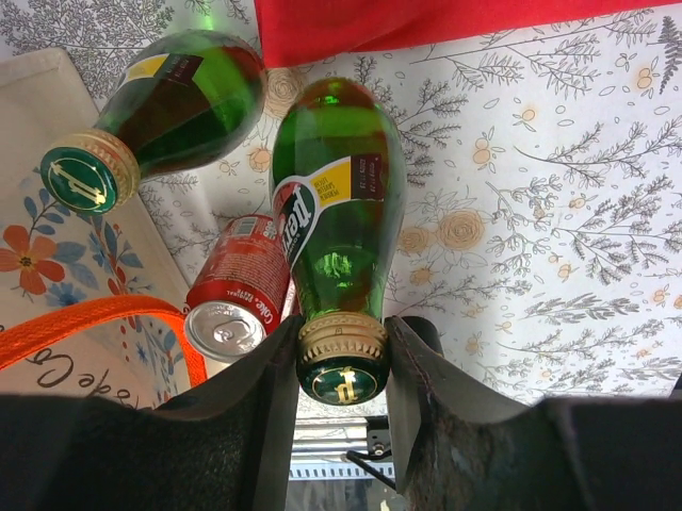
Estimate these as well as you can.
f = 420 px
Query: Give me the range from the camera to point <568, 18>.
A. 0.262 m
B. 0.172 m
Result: A. 0.262 m
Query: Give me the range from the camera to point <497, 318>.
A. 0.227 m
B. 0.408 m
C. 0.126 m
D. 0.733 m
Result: B. 0.408 m
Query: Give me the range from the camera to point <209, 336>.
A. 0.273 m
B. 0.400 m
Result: A. 0.273 m
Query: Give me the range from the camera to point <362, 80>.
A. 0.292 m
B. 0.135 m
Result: A. 0.292 m
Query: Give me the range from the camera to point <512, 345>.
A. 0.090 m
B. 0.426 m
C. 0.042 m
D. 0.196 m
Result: B. 0.426 m
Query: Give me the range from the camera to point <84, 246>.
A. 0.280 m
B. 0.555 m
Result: A. 0.280 m
